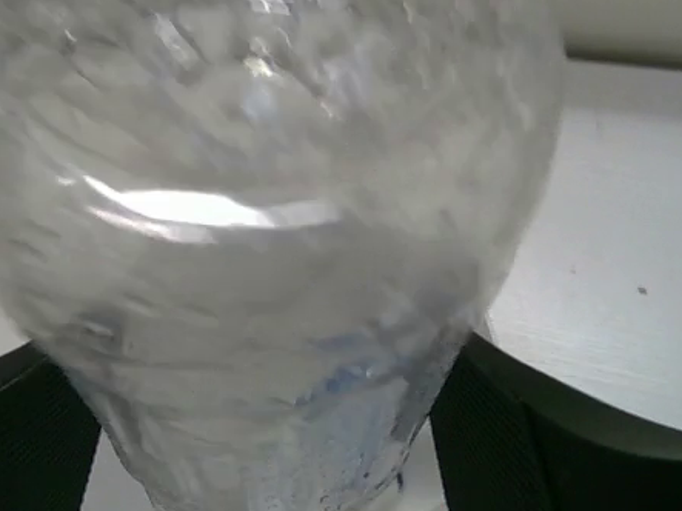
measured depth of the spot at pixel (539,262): 55 cm
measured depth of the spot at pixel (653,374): 50 cm
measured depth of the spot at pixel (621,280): 53 cm
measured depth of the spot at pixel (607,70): 60 cm
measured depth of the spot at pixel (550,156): 58 cm
